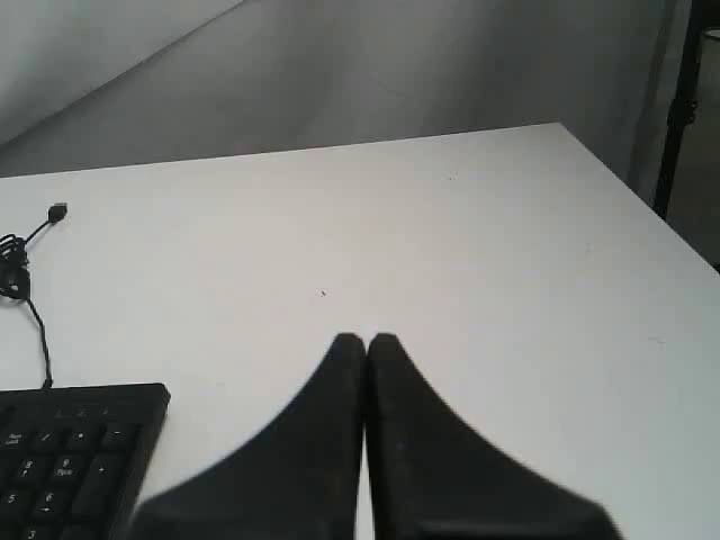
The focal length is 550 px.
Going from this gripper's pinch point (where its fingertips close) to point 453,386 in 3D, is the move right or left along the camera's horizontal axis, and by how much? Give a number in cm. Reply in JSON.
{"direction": "right", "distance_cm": 5.8}

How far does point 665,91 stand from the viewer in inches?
32.16

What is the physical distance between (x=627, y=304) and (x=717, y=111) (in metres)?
0.524

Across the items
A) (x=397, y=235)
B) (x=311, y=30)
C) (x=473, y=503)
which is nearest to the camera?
(x=473, y=503)

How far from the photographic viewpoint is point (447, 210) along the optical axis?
538 millimetres

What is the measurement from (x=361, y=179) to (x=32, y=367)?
357 millimetres

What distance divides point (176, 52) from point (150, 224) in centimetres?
39.8

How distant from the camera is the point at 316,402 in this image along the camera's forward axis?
0.085 metres

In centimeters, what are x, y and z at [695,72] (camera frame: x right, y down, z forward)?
(44.5, -23.2, 74.0)

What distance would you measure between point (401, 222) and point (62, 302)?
0.986ft

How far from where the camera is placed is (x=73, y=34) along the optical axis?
820 mm

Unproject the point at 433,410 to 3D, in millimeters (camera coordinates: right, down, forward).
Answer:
(11, 24, 83)

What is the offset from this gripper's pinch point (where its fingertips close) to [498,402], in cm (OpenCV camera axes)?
(8.3, 6.0, 21.6)

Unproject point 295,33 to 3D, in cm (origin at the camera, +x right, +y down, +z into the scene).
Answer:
(-9.6, -32.1, 83.4)

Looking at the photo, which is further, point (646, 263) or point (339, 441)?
point (646, 263)

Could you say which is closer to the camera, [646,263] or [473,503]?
[473,503]

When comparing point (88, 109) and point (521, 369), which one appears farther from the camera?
point (88, 109)

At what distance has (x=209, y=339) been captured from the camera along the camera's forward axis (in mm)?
408

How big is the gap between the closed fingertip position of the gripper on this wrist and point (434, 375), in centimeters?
24.9

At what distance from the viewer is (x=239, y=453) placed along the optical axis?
7.0 cm

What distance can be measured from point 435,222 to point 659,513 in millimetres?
303

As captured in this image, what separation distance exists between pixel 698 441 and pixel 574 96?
2.125ft

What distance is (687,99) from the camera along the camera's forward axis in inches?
29.75

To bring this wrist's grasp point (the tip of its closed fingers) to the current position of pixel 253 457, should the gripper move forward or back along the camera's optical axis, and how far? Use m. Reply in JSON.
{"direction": "back", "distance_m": 0.052}

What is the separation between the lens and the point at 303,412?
82 millimetres

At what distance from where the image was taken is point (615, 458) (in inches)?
11.76

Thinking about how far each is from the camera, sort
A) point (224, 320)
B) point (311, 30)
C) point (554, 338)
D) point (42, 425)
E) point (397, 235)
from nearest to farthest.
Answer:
point (42, 425) < point (554, 338) < point (224, 320) < point (397, 235) < point (311, 30)
